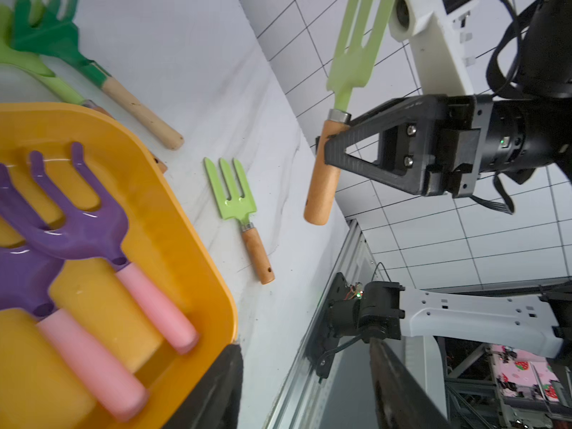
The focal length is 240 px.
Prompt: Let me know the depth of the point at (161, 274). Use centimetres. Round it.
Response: 27cm from the camera.

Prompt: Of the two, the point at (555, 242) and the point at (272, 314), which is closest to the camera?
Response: I'd say the point at (272, 314).

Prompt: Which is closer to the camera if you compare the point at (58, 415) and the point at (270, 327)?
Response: The point at (58, 415) is nearer the lens.

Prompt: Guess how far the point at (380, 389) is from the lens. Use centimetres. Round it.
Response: About 8cm from the camera.

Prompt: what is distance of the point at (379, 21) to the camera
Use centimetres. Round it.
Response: Close to 13cm.

